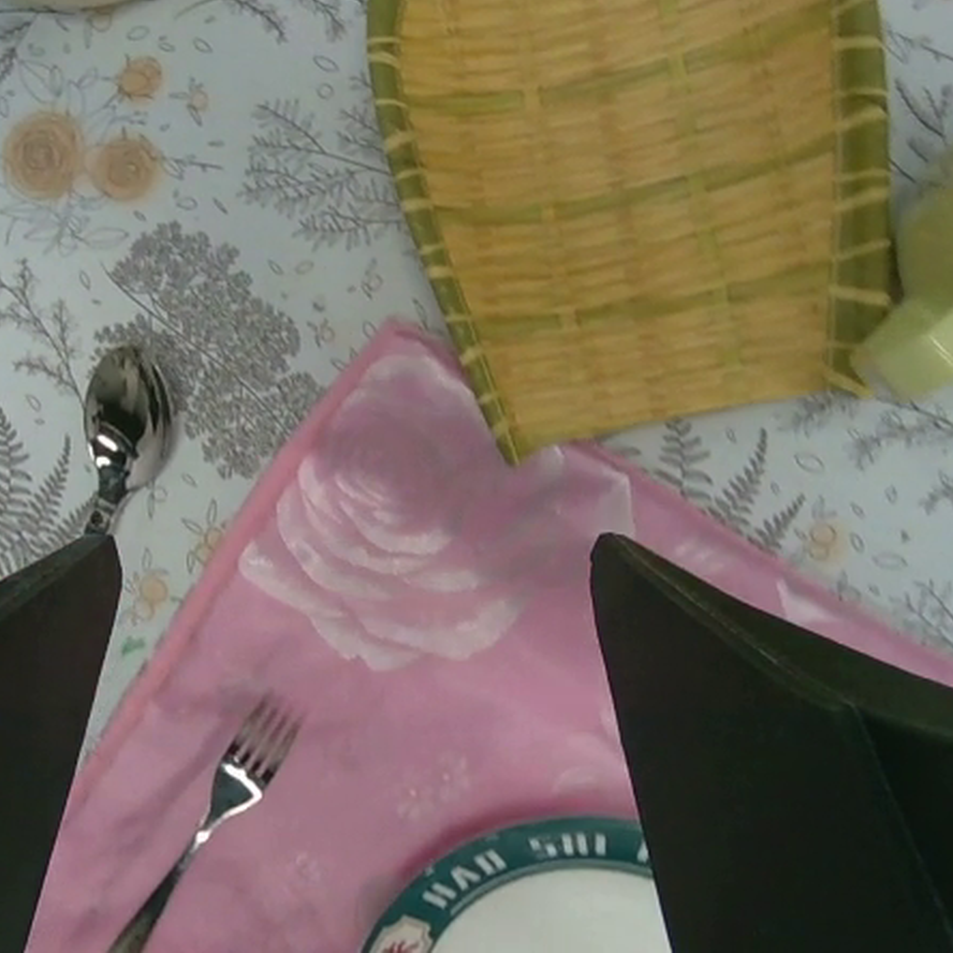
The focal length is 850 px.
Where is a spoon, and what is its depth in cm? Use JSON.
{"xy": [127, 417], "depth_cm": 33.1}
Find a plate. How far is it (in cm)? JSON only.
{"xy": [561, 883], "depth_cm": 32.1}
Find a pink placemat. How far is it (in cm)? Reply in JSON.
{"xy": [393, 587], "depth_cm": 33.9}
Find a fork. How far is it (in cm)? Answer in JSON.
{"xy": [260, 748], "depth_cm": 34.9}
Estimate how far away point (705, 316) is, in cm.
29.7
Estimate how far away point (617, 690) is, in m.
0.13
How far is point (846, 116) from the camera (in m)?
0.28
